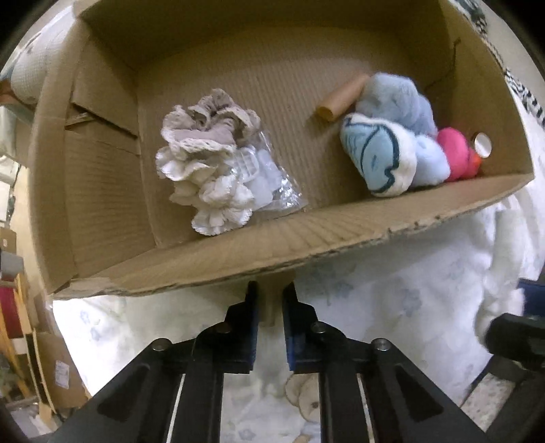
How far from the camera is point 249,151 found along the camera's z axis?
127mm

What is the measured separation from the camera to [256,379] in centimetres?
11.9

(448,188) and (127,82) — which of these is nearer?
(448,188)

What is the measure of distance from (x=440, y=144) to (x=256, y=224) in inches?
6.16

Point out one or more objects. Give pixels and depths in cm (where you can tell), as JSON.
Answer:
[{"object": "cardboard box", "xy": [307, 239]}, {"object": "cardboard tube", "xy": [341, 99], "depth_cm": 11.8}]

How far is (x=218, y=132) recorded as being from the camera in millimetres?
101

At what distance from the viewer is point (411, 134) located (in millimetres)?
100

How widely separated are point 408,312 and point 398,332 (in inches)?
0.66

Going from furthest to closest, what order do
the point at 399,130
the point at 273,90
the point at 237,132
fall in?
the point at 273,90 > the point at 237,132 > the point at 399,130

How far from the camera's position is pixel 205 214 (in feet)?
0.400

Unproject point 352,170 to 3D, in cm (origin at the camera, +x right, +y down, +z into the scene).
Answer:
(5.9, -4.4, 13.8)

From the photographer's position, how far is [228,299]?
128 millimetres

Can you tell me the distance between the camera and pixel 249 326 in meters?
0.082

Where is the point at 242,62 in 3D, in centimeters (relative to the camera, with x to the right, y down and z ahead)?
(-2.3, -14.1, 13.3)

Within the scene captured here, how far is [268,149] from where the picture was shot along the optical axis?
13.8 centimetres

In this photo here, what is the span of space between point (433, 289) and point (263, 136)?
0.175 meters

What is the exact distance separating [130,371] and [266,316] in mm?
91

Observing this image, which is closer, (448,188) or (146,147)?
(448,188)
